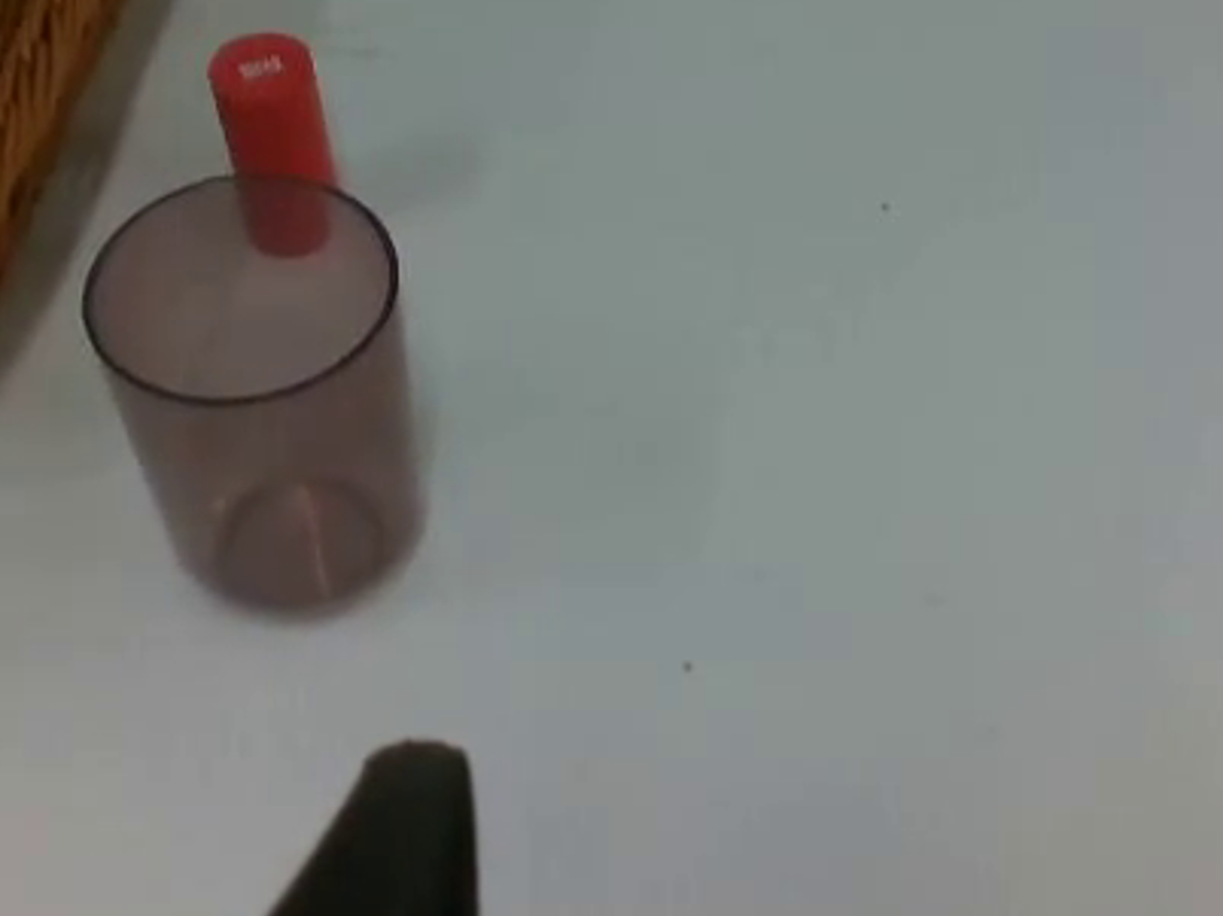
width (the translucent pinkish plastic cup at column 250, row 348) (centimeters):
6.2
real length of the translucent pinkish plastic cup at column 250, row 348 (centimeters):
10.6
